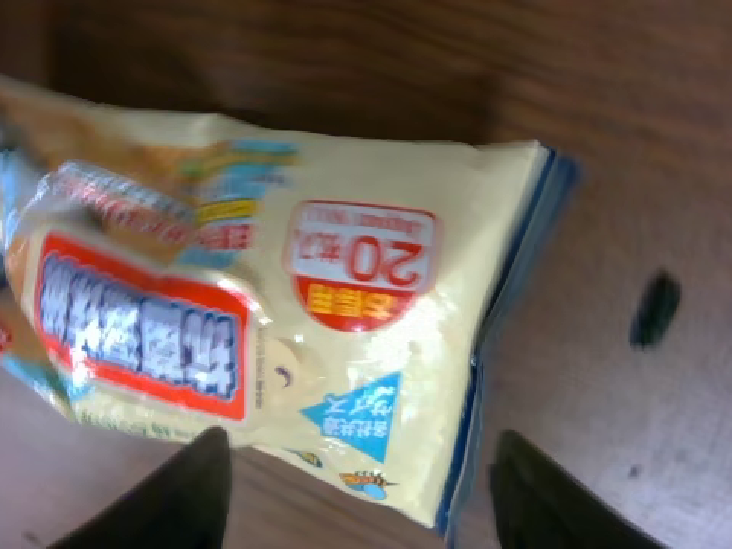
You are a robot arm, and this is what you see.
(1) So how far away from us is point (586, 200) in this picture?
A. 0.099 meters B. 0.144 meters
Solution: B.
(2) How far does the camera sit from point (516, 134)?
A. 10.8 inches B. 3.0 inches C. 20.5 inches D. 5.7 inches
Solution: D.
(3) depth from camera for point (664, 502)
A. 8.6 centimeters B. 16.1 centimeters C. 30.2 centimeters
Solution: B.
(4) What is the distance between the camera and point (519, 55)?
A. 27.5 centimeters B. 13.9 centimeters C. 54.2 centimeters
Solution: B.
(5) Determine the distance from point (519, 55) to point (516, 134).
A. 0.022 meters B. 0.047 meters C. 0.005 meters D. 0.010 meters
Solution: A.
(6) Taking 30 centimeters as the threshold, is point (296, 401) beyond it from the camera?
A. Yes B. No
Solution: B.
